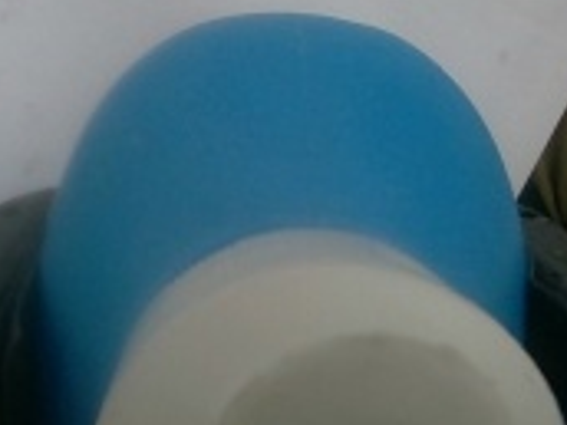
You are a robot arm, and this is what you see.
the spot at [548, 294] depth from viewpoint (meters) = 0.087
the spot at [417, 11] vs the spot at [397, 377] depth delta (meters) = 0.284
the spot at [24, 100] z distance from camera (meters) = 0.326
the spot at [107, 57] distance to camera (meters) = 0.327
the spot at [37, 146] z distance from camera (meters) = 0.331
